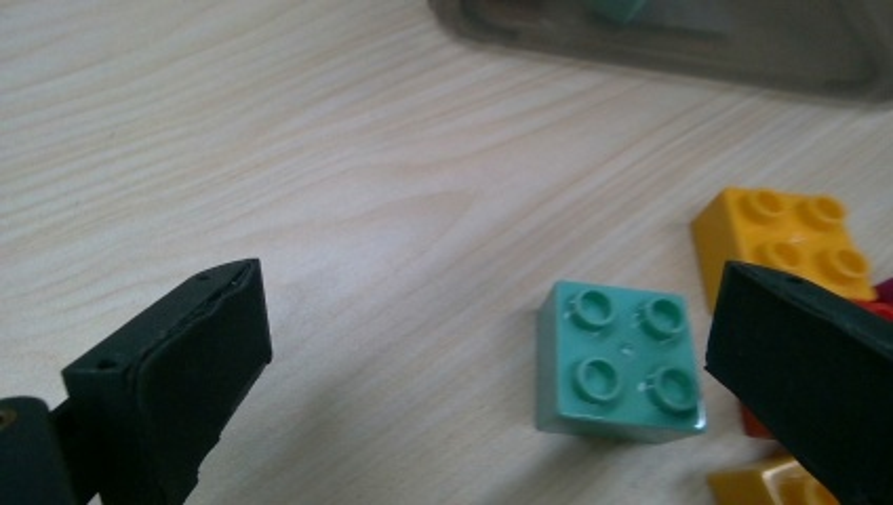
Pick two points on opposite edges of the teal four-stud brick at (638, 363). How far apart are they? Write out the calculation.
True span ≈ 3.4 cm
Endpoints: (537, 356), (695, 367)
Apparent span = sqrt((695 - 537)^2 + (367 - 356)^2) = 158 px
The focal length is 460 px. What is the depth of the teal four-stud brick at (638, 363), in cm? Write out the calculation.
Distance = focal length * true span / apparent span = 460 * 3.4 / 158 = 9.9 cm
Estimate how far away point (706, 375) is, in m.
0.12
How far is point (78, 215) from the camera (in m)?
0.13
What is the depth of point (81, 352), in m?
0.11
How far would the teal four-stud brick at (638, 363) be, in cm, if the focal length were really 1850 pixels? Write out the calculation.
Distance = focal length * true span / apparent span = 1850 * 3.4 / 158 = 39.8 cm
